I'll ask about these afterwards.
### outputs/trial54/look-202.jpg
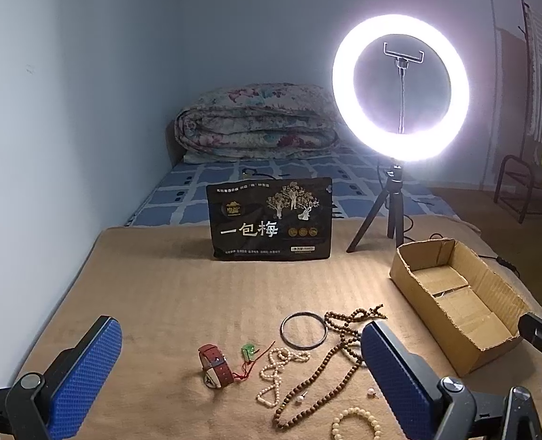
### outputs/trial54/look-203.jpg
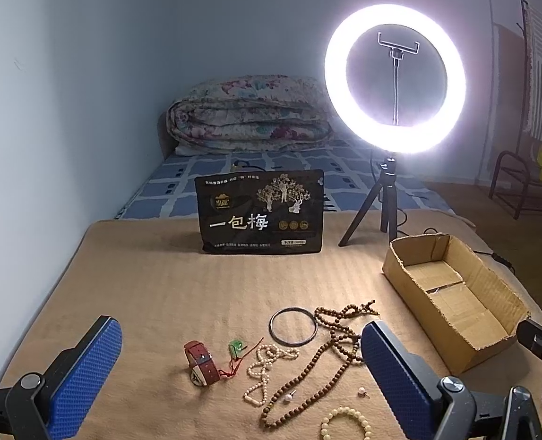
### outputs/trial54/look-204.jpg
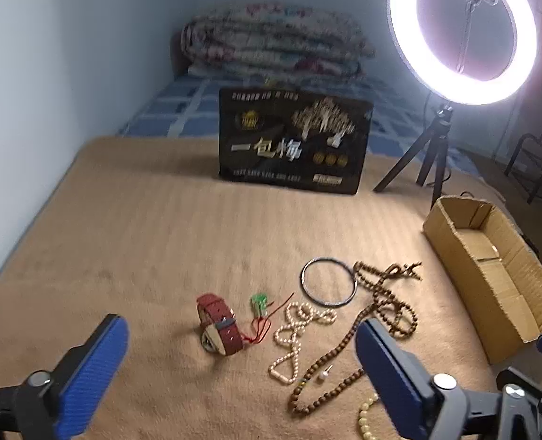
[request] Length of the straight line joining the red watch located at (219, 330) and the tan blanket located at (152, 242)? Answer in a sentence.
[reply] It's about 17.7 centimeters.
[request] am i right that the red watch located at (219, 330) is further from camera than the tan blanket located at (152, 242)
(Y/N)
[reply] N
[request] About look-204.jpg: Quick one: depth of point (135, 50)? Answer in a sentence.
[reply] It's 64.2 centimeters away.
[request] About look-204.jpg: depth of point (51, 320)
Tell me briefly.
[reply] 24.4 centimeters, roughly.
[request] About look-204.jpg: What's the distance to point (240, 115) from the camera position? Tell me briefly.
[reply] 42.2 centimeters.
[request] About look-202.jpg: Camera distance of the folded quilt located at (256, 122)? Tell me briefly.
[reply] About 118.5 centimeters from the camera.
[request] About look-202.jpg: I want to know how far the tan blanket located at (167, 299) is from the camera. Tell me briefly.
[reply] 46.5 centimeters.
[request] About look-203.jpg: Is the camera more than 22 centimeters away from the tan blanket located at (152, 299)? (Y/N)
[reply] Y
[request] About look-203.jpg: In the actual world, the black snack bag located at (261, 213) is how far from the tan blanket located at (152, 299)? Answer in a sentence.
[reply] I get 25.2 centimeters.
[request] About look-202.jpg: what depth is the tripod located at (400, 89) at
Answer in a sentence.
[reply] The depth is 43.6 centimeters.
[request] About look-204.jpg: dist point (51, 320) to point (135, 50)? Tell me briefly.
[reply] About 72.1 centimeters, straight-line.
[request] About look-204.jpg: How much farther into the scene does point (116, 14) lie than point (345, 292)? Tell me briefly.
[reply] 15.7 centimeters behind.
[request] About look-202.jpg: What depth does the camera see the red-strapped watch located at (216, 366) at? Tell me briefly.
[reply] 30.0 centimeters or so.
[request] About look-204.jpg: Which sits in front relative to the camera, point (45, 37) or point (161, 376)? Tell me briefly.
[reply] point (161, 376)
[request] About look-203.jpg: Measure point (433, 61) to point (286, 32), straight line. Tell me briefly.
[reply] Somewhere around 120.1 centimeters.
